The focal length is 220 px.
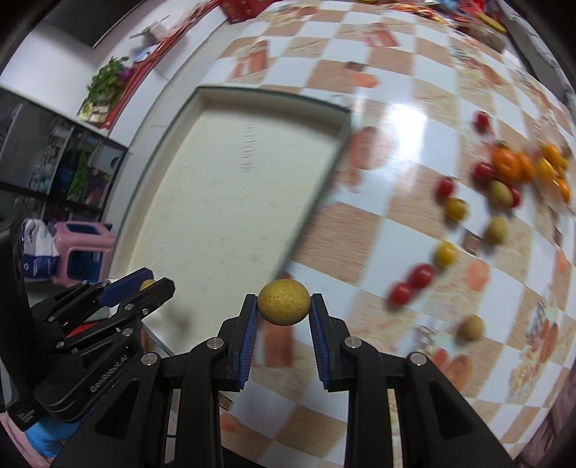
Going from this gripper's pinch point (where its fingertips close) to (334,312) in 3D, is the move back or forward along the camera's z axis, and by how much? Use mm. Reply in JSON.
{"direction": "forward", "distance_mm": 53}

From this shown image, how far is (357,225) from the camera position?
18.5cm

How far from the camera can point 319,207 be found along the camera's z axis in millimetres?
196

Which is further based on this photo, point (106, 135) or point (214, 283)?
point (106, 135)

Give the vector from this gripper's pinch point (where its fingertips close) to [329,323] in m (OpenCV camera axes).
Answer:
(0.018, -0.005, -0.043)

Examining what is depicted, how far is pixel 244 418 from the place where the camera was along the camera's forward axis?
0.192 m

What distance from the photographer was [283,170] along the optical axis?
206 mm

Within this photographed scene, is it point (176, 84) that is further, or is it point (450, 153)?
point (176, 84)

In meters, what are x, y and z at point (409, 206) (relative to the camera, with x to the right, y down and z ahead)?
(0.112, -0.034, 0.172)

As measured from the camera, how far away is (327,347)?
72mm

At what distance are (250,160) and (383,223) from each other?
14.4 cm

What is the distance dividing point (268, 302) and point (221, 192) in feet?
0.510

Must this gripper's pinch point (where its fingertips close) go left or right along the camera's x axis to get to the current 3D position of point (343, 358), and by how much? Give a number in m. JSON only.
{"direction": "right", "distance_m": 0.020}

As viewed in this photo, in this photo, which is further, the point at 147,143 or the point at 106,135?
the point at 147,143

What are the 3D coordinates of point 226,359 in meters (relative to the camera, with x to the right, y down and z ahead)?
(-0.020, 0.040, 0.068)

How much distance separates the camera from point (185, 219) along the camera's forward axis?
23.1 cm

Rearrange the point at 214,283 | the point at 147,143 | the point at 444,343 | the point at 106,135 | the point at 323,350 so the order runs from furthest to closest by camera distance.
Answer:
the point at 147,143 → the point at 106,135 → the point at 214,283 → the point at 444,343 → the point at 323,350

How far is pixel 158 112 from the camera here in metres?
1.131

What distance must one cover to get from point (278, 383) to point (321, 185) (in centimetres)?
18.7

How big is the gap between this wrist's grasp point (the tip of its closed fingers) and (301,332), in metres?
0.074

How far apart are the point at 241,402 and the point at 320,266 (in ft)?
0.564

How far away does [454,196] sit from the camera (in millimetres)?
158

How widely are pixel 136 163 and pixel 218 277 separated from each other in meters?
1.360

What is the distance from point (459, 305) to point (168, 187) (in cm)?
34.5

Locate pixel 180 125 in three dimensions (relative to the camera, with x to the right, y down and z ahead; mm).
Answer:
(-132, -155, 232)

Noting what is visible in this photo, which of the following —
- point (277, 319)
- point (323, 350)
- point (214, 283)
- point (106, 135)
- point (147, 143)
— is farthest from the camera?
point (147, 143)

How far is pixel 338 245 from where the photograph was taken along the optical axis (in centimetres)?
18.8
